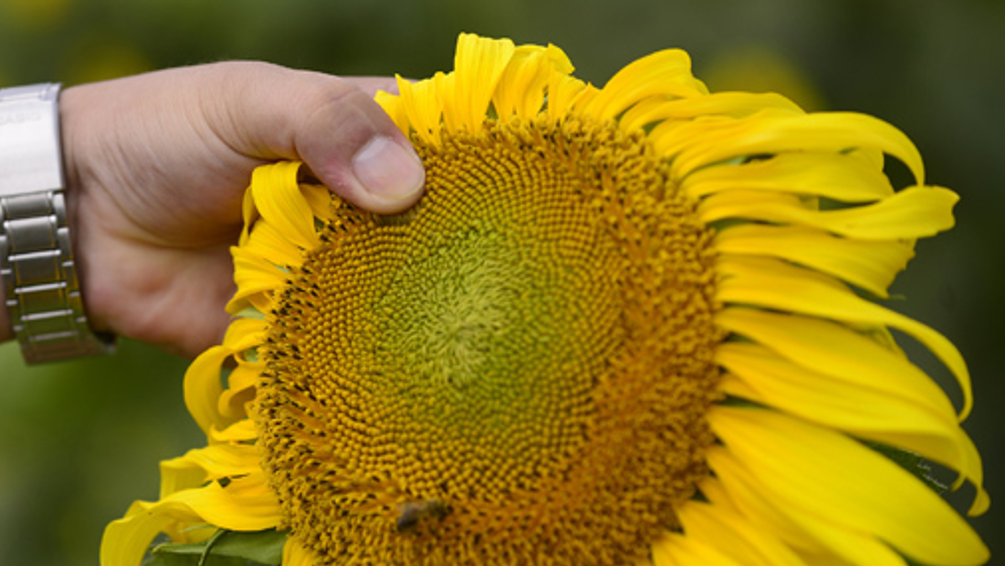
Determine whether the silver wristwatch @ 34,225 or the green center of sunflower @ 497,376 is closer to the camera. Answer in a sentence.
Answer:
Of the silver wristwatch @ 34,225 and the green center of sunflower @ 497,376, the camera is closer to the green center of sunflower.
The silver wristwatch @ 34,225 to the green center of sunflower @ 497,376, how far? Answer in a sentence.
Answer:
Measured point to point, the silver wristwatch @ 34,225 and the green center of sunflower @ 497,376 are 17.4 cm apart.
